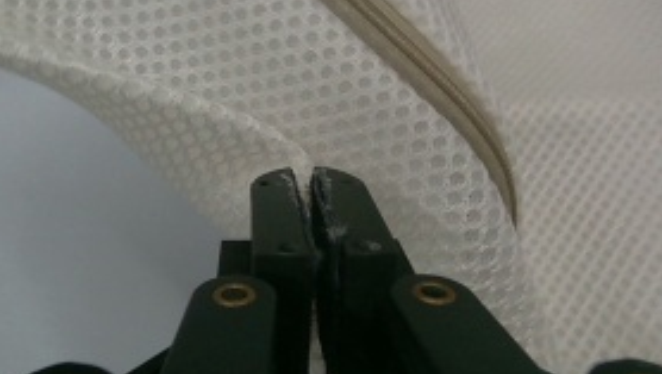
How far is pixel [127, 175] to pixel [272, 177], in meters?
It's about 0.137 meters.
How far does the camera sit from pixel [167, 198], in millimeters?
209 millimeters from the camera.
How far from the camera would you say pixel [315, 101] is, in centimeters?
Pixel [315, 101] sits about 11.5 centimeters away.
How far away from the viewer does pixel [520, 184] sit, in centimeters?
Its depth is about 19.1 centimeters.
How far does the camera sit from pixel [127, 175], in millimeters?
It's roughly 217 millimeters from the lens.
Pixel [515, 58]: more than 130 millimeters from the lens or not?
yes
